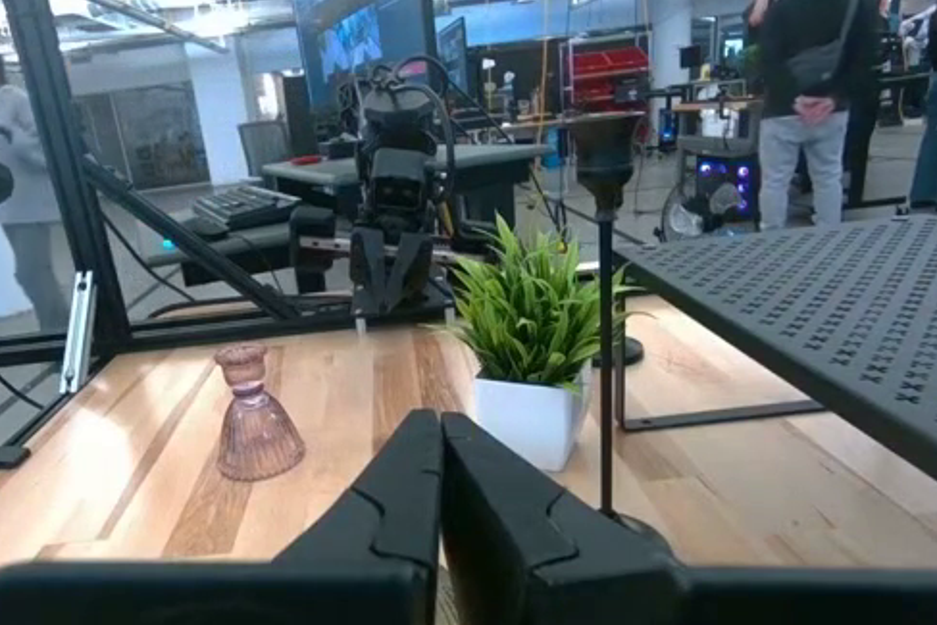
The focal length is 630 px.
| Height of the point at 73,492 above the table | 0 centimetres. |
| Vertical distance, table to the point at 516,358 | 8 centimetres. |
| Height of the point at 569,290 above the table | 12 centimetres. |
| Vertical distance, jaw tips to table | 19 centimetres. |
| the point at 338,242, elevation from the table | 12 centimetres. |
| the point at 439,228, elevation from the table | 12 centimetres. |
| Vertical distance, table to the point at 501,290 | 12 centimetres. |
